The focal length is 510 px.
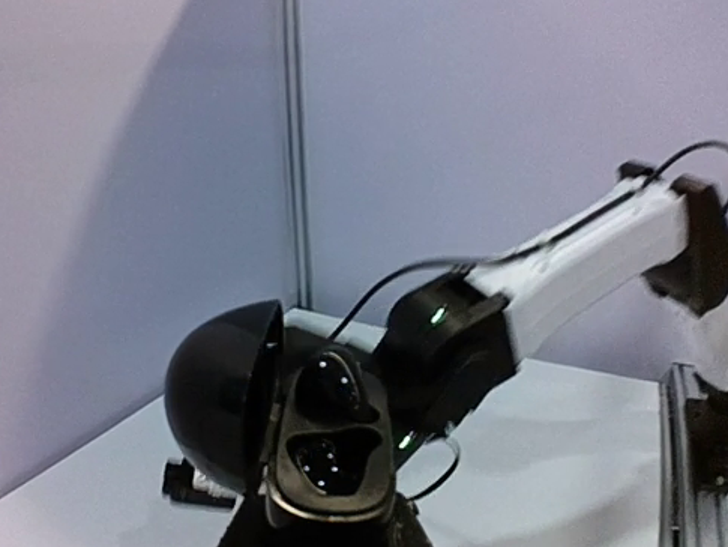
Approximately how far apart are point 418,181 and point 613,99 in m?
0.363

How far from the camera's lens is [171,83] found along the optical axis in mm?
664

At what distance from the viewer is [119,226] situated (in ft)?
2.050

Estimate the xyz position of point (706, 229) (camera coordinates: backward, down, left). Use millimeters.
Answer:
(-342, -31, -270)

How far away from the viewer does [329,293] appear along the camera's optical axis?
106.0 cm

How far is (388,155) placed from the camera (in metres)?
0.897

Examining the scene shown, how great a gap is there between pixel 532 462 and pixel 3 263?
0.674m

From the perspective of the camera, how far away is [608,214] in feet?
1.156

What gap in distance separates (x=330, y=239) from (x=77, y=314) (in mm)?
538

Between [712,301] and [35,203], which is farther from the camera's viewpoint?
[35,203]

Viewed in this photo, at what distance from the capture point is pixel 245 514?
0.082m

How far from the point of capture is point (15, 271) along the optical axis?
492mm

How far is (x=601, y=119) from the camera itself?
0.710m

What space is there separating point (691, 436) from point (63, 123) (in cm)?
91.1

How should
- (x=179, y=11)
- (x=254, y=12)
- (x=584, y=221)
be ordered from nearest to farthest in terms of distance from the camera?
(x=584, y=221) → (x=179, y=11) → (x=254, y=12)

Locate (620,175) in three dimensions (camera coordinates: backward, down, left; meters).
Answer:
(-0.407, -0.083, -0.227)

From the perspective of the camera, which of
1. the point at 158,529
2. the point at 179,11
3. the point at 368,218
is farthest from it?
the point at 368,218

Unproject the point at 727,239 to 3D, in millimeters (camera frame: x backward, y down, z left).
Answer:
(-352, -24, -302)

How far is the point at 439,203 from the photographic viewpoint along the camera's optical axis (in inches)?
34.80

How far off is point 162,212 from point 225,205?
0.143 m

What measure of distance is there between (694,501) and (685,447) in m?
0.103

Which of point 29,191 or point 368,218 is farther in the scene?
point 368,218

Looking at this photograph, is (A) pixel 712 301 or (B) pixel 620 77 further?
(B) pixel 620 77
